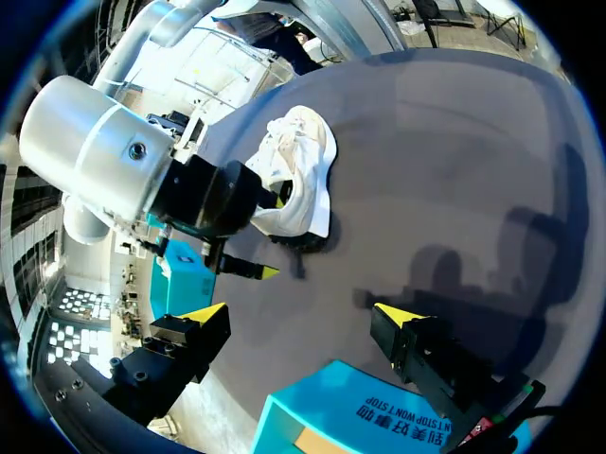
What's the z-distance of the shoe @ column 298, row 179 from the camera?
a: 61.3 cm b: 27.9 cm
Answer: b: 27.9 cm
Give me the range from the camera to the surface at column 176, row 345.
a: 9.8 cm b: 5.7 cm
Answer: b: 5.7 cm
Which one is farther, camera-wise: the surface at column 430, row 306 or the surface at column 219, row 112?
a: the surface at column 219, row 112 b: the surface at column 430, row 306
Answer: a: the surface at column 219, row 112
In this image, is the surface at column 378, row 253 over 10 cm away from the camera?
a: No b: Yes
Answer: b: Yes
